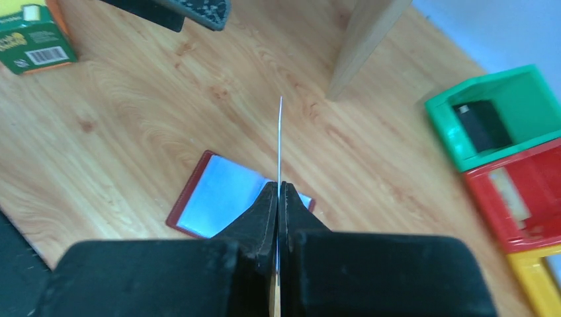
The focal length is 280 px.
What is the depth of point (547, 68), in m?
0.496
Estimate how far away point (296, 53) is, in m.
0.455
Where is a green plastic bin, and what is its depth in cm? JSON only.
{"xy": [518, 92], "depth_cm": 46.4}
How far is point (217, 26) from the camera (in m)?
0.116
